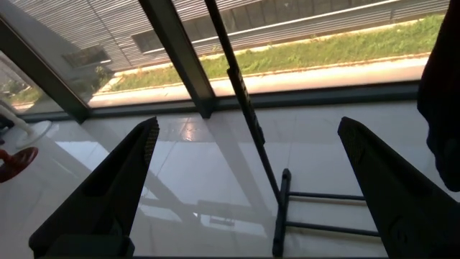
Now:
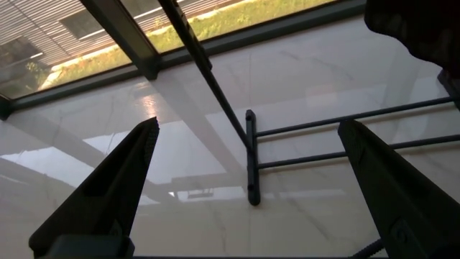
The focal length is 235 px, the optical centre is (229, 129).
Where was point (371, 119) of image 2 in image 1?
hidden
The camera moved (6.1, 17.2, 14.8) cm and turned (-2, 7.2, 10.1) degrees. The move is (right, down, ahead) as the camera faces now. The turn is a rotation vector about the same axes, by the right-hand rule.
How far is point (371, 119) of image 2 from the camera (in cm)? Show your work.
Match in image 1: hidden, so can't triangulate
Estimated depth ≈ 59.4 cm
